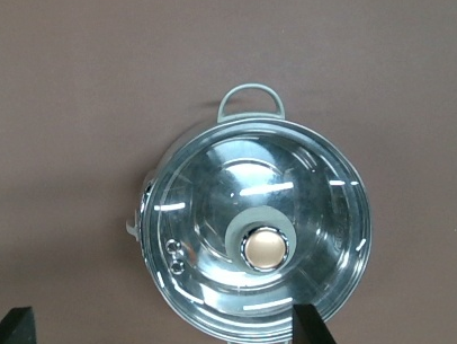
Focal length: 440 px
To pick up the pot @ [256, 240], how wide is it across? Use inches. Round it. Say it as you would aloud.
ten inches
